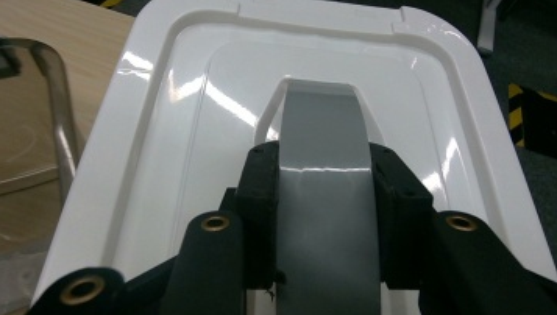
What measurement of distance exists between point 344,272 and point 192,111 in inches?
3.80

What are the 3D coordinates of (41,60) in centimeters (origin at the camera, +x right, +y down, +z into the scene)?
(-16.9, -7.0, 24.3)

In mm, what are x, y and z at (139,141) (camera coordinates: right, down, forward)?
(-50, -6, 125)

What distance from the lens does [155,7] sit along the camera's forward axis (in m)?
0.161

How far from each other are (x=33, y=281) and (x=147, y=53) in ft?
0.784

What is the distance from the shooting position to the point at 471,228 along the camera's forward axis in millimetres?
70

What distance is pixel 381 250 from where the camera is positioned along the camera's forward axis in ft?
0.269

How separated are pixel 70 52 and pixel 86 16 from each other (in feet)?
0.235

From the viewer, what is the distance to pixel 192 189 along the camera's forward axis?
0.404 ft

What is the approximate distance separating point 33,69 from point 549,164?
1505 millimetres

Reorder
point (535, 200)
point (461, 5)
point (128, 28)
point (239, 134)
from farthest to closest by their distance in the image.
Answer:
1. point (461, 5)
2. point (535, 200)
3. point (128, 28)
4. point (239, 134)

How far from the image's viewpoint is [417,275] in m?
0.080

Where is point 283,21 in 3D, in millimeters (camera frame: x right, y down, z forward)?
(2, -68, 166)

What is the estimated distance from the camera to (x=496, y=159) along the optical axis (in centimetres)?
13.6

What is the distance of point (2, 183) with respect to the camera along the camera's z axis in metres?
0.317

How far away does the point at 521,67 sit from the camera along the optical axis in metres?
1.476

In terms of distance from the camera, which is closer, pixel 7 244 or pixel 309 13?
pixel 309 13

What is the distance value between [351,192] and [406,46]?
124mm

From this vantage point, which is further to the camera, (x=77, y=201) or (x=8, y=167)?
(x=8, y=167)

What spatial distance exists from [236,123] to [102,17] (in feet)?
1.354

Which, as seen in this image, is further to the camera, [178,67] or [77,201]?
[178,67]

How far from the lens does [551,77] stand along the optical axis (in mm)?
1460

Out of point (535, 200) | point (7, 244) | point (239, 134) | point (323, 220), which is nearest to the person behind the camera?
point (323, 220)
